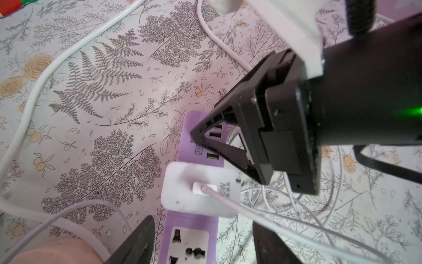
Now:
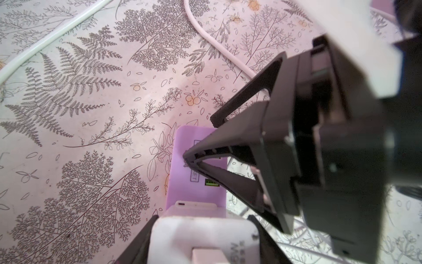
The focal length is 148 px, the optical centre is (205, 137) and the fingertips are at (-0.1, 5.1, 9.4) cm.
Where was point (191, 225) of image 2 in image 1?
[193, 169]
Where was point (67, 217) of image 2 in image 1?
[97, 179]
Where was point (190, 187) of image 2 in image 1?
[194, 158]
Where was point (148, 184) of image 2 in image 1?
[160, 158]
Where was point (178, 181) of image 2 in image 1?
[185, 153]
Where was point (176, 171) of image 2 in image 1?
[183, 145]
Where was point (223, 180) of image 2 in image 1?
[221, 150]
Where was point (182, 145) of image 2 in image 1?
[189, 125]
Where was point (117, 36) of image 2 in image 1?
[140, 37]
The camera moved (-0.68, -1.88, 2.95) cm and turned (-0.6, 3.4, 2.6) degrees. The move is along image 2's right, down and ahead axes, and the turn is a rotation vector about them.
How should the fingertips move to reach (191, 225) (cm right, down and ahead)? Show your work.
In image 1: (193, 169)
Lens distortion: small
Corrected for the turn = (193, 169) rotated by (0.6, -3.4, -2.6) degrees = (186, 168)
Parallax in y = 168 - 225 = -57 px
Pixels from centre = 168 - 137 = 31 px
Depth = (focal length × move down - pixels from centre × move ahead) / parallax = (148 × (-1.88) - 31 × 2.95) / (-57) = (-278.24 - 91.45) / (-57) = -369.69 / (-57) = 6.5 cm
Right of the camera ≈ -0.6 cm
Down from the camera ≈ 3.6 cm
Offset = (right, down, depth) - fingertips = (-0.6, 3.6, 6.5) - (-0.1, 5.1, 9.4) = (-0.5, -1.5, -2.9) cm
Is that point where the fingertips would close? no
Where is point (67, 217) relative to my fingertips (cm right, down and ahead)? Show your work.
In image 1: (97, 179)
Lens distortion: small
Corrected for the turn = (97, 179) rotated by (0.6, -3.4, -2.6) degrees = (85, 185)
Parallax in y = 185 - 217 = -32 px
Pixels from centre = 185 - 137 = 48 px
Depth = (focal length × move down - pixels from centre × move ahead) / parallax = (148 × (-1.88) - 48 × 2.95) / (-32) = (-278.24 - 141.6) / (-32) = -419.84 / (-32) = 13.1 cm
Right of the camera ≈ -12.3 cm
Down from the camera ≈ 6.7 cm
Offset = (right, down, depth) - fingertips = (-12.3, 6.7, 13.1) - (-0.1, 5.1, 9.4) = (-12.2, 1.6, 3.7) cm
Is that point where the fingertips would close? no
